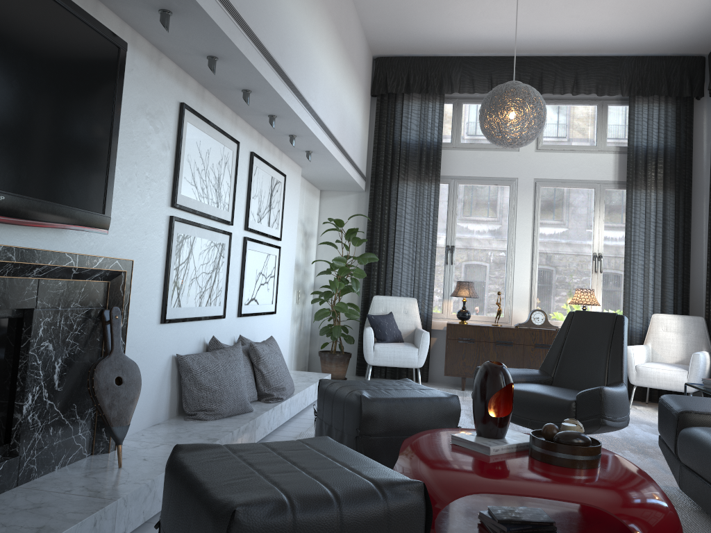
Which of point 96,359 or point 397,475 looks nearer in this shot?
point 397,475

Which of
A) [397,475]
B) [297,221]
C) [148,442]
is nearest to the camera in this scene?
[397,475]

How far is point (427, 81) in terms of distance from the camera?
6258 millimetres

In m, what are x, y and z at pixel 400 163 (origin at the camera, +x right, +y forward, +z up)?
(0.46, 6.26, 0.80)

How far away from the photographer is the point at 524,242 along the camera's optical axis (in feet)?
20.1

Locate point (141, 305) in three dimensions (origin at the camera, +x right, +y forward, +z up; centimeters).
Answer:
(-96, 277, -28)

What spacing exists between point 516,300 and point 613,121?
202 centimetres

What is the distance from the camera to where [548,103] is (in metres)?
6.19

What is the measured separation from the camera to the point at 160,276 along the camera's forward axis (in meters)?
2.93

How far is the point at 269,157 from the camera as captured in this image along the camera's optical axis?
445 centimetres

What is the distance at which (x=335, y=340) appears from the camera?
571 centimetres

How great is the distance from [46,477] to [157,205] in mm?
1251

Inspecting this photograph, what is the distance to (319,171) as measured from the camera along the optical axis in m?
5.44

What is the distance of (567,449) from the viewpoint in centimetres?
207

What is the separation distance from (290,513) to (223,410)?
6.11 ft

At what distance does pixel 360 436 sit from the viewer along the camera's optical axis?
2.82 metres

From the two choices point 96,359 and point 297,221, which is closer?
point 96,359

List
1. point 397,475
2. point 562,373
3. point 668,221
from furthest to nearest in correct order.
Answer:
point 668,221
point 562,373
point 397,475

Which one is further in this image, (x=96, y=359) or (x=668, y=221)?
(x=668, y=221)

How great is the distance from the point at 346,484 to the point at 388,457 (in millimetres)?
1404

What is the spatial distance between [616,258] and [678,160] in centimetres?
108

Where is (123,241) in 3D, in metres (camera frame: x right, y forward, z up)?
(-0.98, 2.60, 0.00)

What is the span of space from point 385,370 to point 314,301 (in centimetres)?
107
